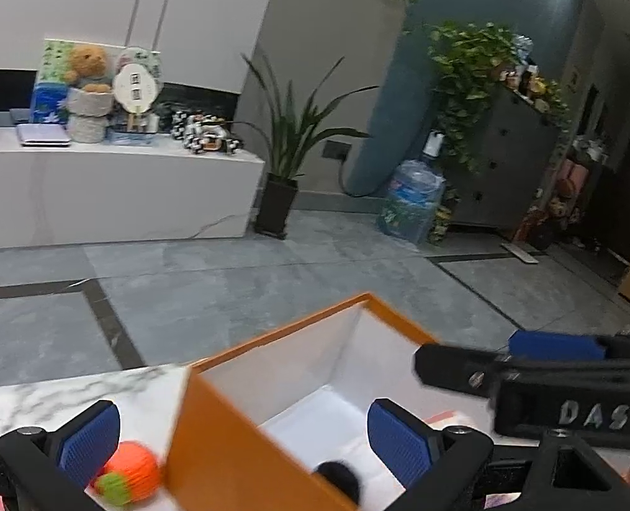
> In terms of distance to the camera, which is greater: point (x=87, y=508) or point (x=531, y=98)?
Point (x=531, y=98).
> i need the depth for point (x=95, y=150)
Around 3.9 ft.
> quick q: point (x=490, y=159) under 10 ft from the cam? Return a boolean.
True
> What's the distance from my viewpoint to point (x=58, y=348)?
Around 2.9 ft.
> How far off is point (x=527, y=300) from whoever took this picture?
Around 7.4 ft.
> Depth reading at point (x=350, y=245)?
Around 6.6 ft.
